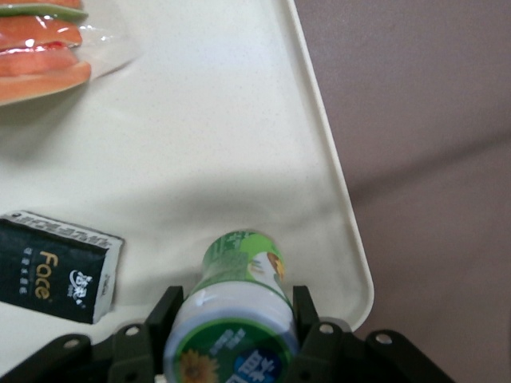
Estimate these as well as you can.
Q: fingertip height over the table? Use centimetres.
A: 5.2 cm
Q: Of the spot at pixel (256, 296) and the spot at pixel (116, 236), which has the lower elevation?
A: The spot at pixel (116, 236)
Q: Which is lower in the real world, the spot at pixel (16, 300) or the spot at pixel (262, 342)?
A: The spot at pixel (16, 300)
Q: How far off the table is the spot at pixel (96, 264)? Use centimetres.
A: 2.6 cm
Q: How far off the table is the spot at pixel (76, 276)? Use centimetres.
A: 2.8 cm
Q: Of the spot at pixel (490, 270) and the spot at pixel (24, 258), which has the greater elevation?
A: The spot at pixel (24, 258)
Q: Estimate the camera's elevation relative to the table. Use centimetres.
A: 19.3 cm
